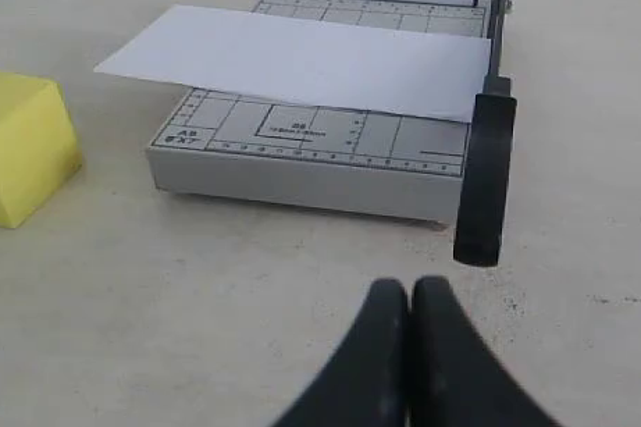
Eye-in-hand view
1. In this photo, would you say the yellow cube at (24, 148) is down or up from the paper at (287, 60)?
down
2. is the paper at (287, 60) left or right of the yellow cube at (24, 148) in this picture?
right
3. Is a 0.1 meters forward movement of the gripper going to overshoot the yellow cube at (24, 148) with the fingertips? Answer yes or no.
no
